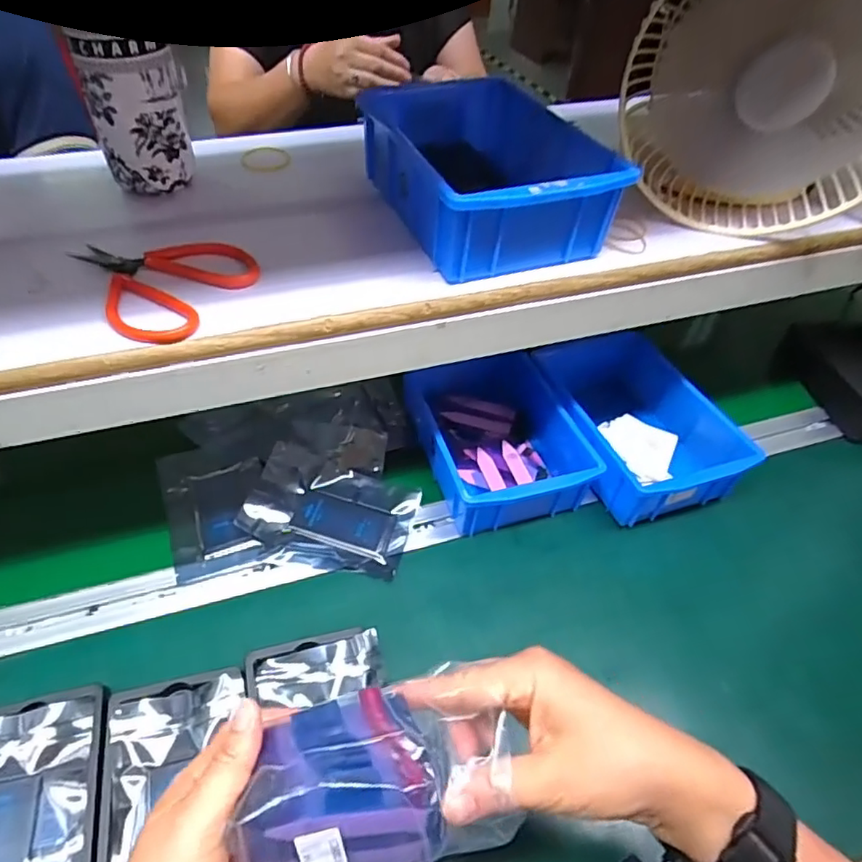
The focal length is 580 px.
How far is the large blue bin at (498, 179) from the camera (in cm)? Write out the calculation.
Edge pixels: (365, 172), (640, 172)
True span across the line of sight: about 20.5 cm
Span in the image = 640 - 365 = 275 px
Distance from the camera = focal length * true span / span in the image = 580 * 20.5 / 275 = 43.2 cm
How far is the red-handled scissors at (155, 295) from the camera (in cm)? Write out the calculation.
Edge pixels: (72, 258), (249, 253)
True span across the line of sight: about 11.6 cm
Span in the image = sqrt((249 - 72)^2 + (258 - 253)^2) = 177 px
Distance from the camera = focal length * true span / span in the image = 580 * 11.6 / 177 = 38.0 cm
